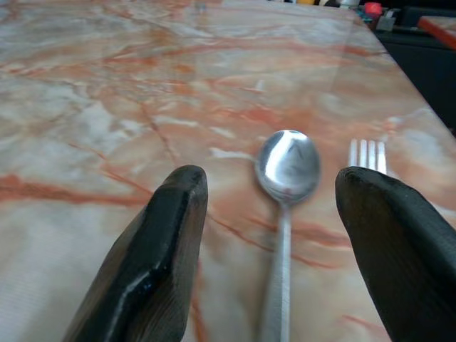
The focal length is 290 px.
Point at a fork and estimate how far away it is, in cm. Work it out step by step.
Pixel: (367, 155)
Edges: (349, 153), (385, 158)
Size in pixels = √((385 - 349)² + (158 - 153)²) = 36 px
Real size ≈ 2.6 cm
Distance from the camera = focal length · real size / size in pixels = 290 · 2.6 / 36 = 20.9 cm
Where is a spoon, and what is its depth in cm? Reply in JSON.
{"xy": [287, 172], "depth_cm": 16.8}
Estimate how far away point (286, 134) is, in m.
0.187
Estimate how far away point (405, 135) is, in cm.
23.0
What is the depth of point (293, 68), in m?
0.346
